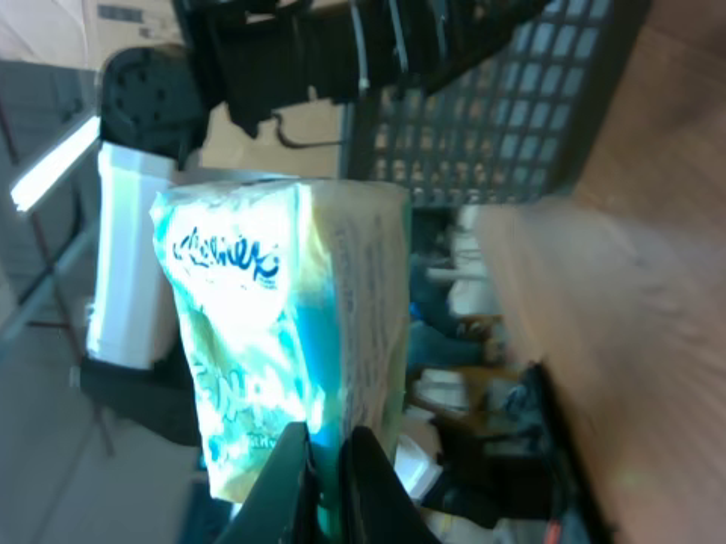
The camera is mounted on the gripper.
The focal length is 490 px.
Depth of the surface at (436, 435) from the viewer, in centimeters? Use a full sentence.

The distance from the camera to the surface at (436, 435) is 48.3 cm.

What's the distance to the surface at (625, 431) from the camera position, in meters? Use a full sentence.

The distance between the lens and the surface at (625, 431) is 0.445 m.

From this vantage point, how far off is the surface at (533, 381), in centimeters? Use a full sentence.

In camera coordinates, the surface at (533, 381) has a depth of 58.8 cm.

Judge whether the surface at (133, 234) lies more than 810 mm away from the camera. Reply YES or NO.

NO

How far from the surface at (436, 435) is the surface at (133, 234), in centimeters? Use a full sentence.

The surface at (133, 234) and the surface at (436, 435) sit about 33.1 cm from each other.

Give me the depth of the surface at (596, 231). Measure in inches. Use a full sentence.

The surface at (596, 231) is at a depth of 20.4 in.

